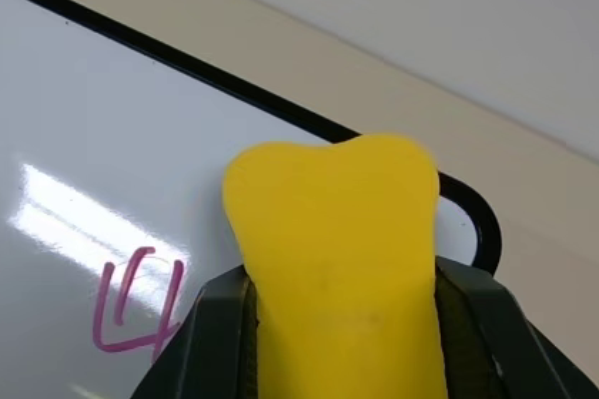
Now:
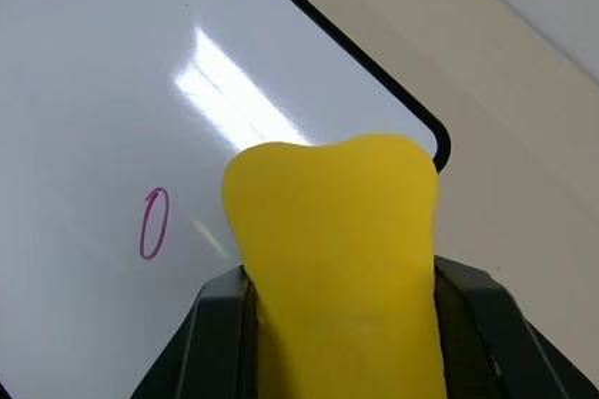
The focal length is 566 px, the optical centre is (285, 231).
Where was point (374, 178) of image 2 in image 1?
moved
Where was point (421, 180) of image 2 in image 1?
moved
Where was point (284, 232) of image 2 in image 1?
moved
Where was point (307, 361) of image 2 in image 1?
moved
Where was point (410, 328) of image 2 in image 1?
moved
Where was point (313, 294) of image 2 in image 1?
moved
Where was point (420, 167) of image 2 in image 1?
moved
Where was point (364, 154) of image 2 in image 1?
moved
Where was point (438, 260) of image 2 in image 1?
on the gripper
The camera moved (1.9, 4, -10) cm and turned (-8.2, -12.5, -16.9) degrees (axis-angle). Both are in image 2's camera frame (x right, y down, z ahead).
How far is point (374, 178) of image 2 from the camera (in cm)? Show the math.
In image 1: it moved, so can't triangulate
Depth by eye ≈ 9.3 cm
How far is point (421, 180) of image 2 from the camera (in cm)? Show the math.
In image 1: it moved, so can't triangulate
Depth by eye ≈ 9.4 cm
